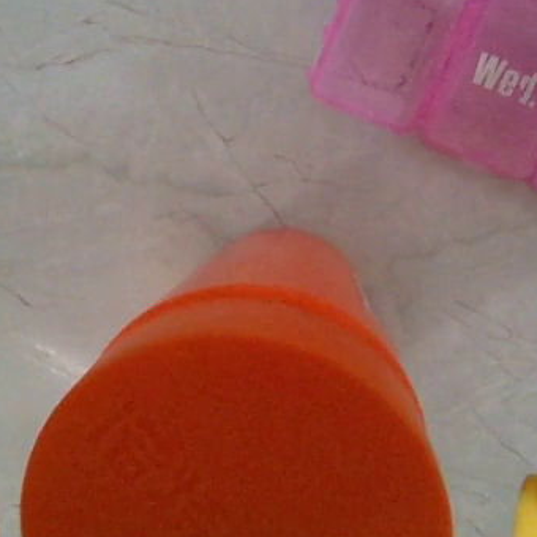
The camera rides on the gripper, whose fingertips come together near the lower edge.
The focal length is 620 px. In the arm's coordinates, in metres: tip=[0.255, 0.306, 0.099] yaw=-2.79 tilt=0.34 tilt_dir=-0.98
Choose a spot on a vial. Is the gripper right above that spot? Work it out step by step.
Vial: at (240, 480)
Spot straight below the gripper: (250, 510)
Error right in the image ≈ 0.000 m
Error up in the image ≈ 0.016 m
Image right, in the arm's axes = (cos(yaw), sin(yaw)) = (cos(-2.79), sin(-2.79)) = (-0.939, -0.344)
Image up, in the arm's axes = (-sin(yaw), cos(yaw)) = (0.344, -0.939)
Move = error right * image right + error up * image up = 0.000 * (-0.939, -0.344) + 0.016 * (0.344, -0.939) = (0.006, -0.015) m
New position = tip + move = (0.255, 0.306) + (0.006, -0.015) = (0.261, 0.291) m
Length of the move = sqrt(0.006^2 + (-0.015)^2) = 0.016 m
Lined up (within 0.02 m)? 0.016 < 0.02, so yes
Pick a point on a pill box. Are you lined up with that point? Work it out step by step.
Pill box: at (517, 101)
Spot straight below the gripper: (250, 510)
Error right in the image ≈ 0.056 m
Error up in the image ≈ 0.067 m
Image right, in the arm's axes = (cos(yaw), sin(yaw)) = (cos(-2.79), sin(-2.79)) = (-0.939, -0.344)
Image up, in the arm's axes = (-sin(yaw), cos(yaw)) = (0.344, -0.939)
Move = error right * image right + error up * image up = 0.056 * (-0.939, -0.344) + 0.067 * (0.344, -0.939) = (-0.030, -0.082) m
New position = tip + move = (0.255, 0.306) + (-0.030, -0.082) = (0.225, 0.224) m
Length of the move = sqrt((-0.030)^2 + (-0.082)^2) = 0.087 m
Lined up (within 0.02 m)? 0.087 >= 0.02, so no
